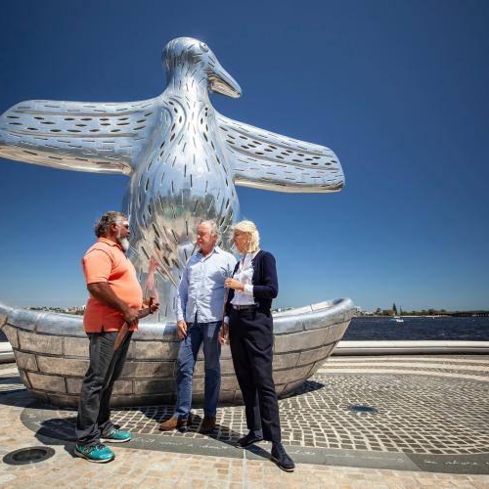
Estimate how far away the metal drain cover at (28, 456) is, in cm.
263.7
